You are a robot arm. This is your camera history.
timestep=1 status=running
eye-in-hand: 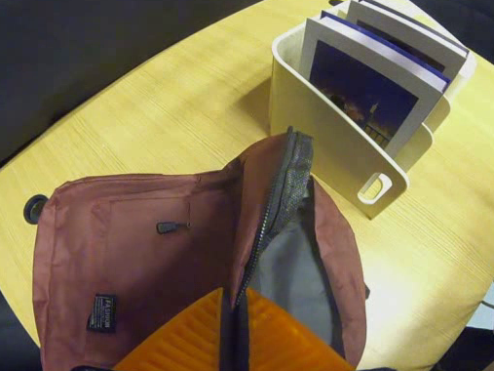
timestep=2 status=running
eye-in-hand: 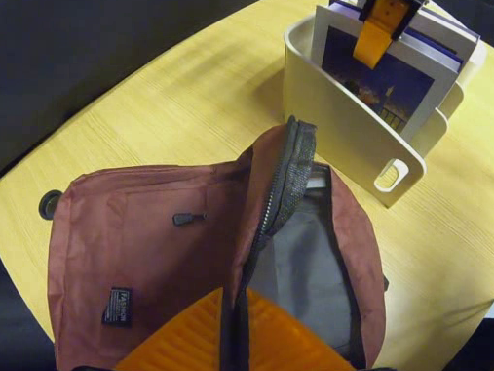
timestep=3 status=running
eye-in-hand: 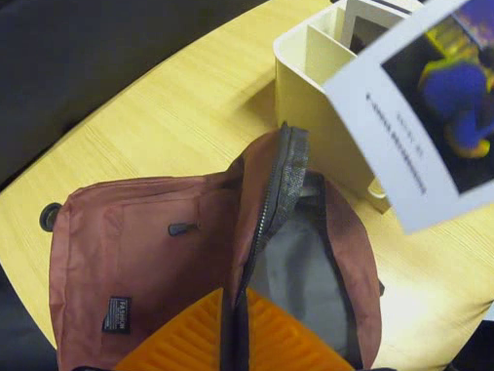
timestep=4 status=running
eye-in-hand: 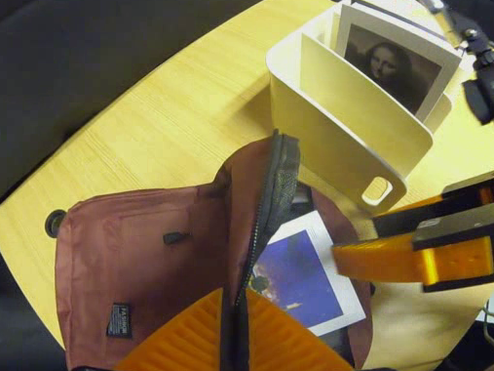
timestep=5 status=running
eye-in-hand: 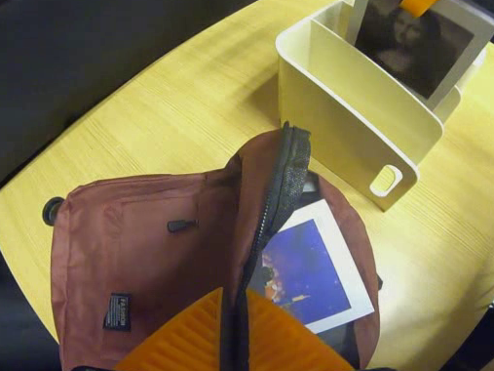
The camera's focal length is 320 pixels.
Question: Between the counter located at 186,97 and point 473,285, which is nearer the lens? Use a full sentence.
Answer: Comparing how far point 473,285 and the counter located at 186,97 are from the camera, the nearer is point 473,285.

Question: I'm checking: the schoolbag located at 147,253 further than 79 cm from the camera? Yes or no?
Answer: No

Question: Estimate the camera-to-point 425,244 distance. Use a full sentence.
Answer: The camera is separated from point 425,244 by 41.2 cm.

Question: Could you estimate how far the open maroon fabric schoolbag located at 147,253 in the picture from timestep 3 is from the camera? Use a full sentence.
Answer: In camera coordinates, the open maroon fabric schoolbag located at 147,253 in the picture from timestep 3 has a depth of 34.0 cm.

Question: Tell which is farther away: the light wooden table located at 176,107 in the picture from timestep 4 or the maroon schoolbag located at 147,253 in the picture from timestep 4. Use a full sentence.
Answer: Of the light wooden table located at 176,107 in the picture from timestep 4 and the maroon schoolbag located at 147,253 in the picture from timestep 4, the one with the larger depth is the light wooden table.

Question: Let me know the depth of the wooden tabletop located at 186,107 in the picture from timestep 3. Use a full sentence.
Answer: From the lens, the wooden tabletop located at 186,107 in the picture from timestep 3 is about 54.4 cm away.

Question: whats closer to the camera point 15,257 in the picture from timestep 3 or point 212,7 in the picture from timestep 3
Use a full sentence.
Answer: Between point 15,257 in the picture from timestep 3 and point 212,7 in the picture from timestep 3, the lens is nearest to point 15,257 in the picture from timestep 3.

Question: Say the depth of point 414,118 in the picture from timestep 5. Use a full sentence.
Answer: Seen from the camera, point 414,118 in the picture from timestep 5 lies at a depth of 37.3 cm.

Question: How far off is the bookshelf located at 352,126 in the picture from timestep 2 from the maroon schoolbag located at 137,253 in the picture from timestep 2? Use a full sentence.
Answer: Taking depth into account, the maroon schoolbag located at 137,253 in the picture from timestep 2 and the bookshelf located at 352,126 in the picture from timestep 2 are 30.6 cm apart.

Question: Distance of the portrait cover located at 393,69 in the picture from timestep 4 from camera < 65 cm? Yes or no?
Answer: Yes

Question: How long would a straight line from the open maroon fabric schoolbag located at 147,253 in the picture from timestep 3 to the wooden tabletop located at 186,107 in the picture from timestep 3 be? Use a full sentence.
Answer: As the crow flies, the open maroon fabric schoolbag located at 147,253 in the picture from timestep 3 to the wooden tabletop located at 186,107 in the picture from timestep 3 is 32.5 cm.

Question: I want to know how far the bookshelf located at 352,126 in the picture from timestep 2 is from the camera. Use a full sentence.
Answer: The depth of the bookshelf located at 352,126 in the picture from timestep 2 is 36.6 cm.

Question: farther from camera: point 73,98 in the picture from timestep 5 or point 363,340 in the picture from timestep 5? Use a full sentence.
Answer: Of point 73,98 in the picture from timestep 5 and point 363,340 in the picture from timestep 5, the one with the larger depth is point 73,98 in the picture from timestep 5.

